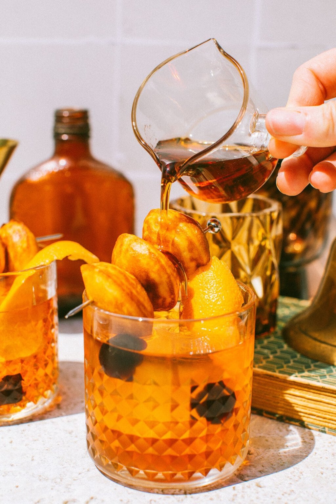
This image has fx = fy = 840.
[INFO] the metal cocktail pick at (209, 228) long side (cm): 9.6
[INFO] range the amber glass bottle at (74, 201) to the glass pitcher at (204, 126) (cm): 15.4
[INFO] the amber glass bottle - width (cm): 8.5
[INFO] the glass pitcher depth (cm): 45.2
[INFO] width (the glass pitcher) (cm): 6.2
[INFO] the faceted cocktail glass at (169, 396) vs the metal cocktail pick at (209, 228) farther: metal cocktail pick
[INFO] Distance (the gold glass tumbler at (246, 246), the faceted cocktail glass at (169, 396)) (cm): 14.4
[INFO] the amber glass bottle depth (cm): 57.8
